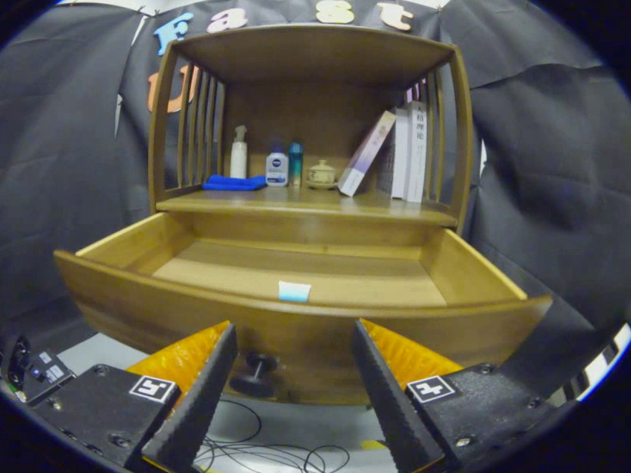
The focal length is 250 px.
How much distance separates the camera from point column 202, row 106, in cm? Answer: That's 48.8 centimetres.
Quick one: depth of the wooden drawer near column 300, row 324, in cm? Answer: About 15.4 centimetres.
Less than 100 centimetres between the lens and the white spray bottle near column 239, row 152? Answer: yes
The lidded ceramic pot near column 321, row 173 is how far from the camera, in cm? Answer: Its depth is about 63.2 centimetres.
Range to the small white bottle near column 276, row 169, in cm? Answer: 66.6 centimetres from the camera.
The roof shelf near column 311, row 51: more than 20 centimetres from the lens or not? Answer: yes
